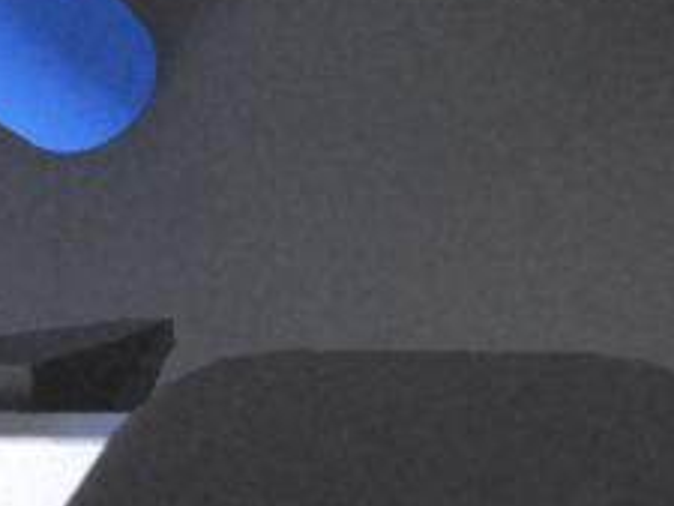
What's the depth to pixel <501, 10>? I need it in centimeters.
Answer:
23.5 centimeters
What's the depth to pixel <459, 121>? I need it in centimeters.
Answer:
23.0 centimeters
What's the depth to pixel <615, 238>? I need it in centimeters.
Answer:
21.4 centimeters
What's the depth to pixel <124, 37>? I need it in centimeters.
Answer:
23.6 centimeters
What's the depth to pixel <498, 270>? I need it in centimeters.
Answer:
22.0 centimeters
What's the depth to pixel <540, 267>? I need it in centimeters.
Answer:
21.7 centimeters
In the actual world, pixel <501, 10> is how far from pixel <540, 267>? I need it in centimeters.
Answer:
6.8 centimeters
